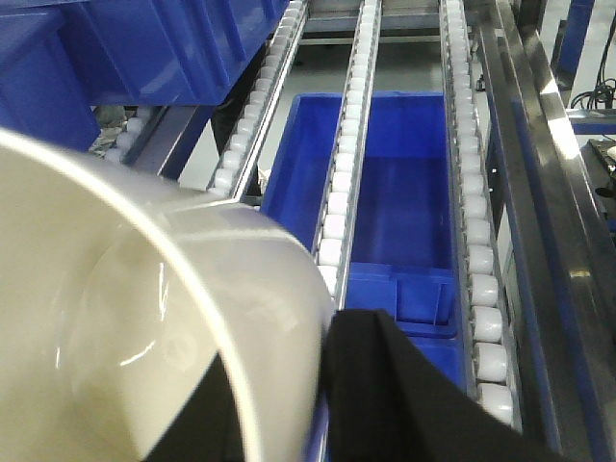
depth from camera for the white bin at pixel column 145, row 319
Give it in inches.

6.3 inches

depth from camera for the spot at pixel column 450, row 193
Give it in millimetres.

540 millimetres

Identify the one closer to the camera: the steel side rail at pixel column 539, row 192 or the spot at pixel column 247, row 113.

The steel side rail at pixel column 539, row 192

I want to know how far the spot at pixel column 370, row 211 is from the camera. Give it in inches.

39.1 inches

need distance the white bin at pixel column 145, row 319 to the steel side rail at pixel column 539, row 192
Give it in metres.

0.442 metres

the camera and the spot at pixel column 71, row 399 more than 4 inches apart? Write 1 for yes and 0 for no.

1

